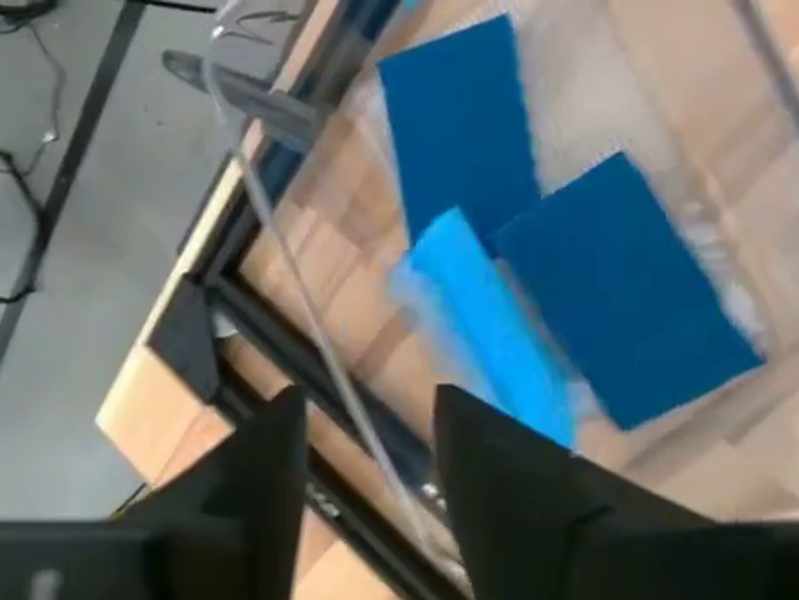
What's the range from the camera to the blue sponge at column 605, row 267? 22.9 centimeters or so.
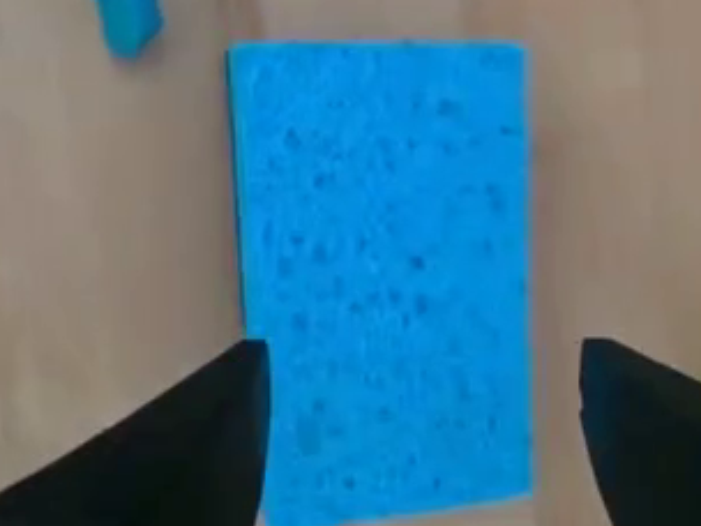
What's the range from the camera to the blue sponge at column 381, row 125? 15.6 centimeters or so.
